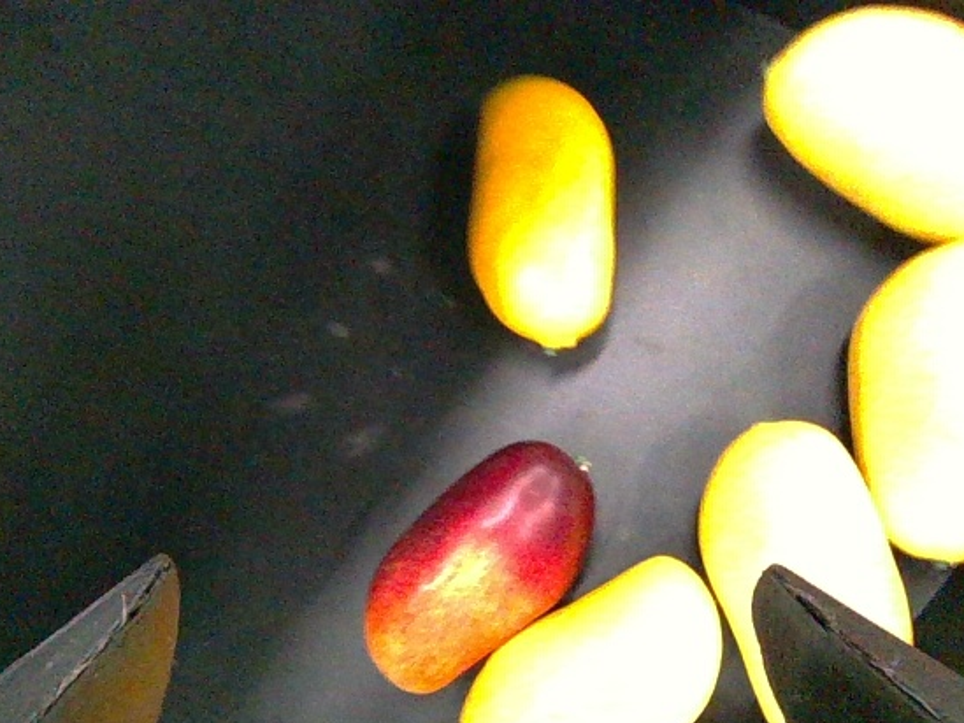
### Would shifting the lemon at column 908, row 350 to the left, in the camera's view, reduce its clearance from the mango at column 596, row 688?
yes

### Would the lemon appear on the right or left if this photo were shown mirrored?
left

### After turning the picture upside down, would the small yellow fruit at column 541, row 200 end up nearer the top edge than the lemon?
no

